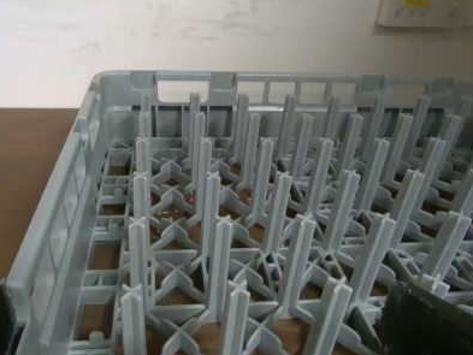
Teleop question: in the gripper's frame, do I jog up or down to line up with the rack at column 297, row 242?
Down.

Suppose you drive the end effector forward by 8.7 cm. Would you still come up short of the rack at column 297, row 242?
Yes.

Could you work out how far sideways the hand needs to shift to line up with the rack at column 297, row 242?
Right: 6.6 cm.

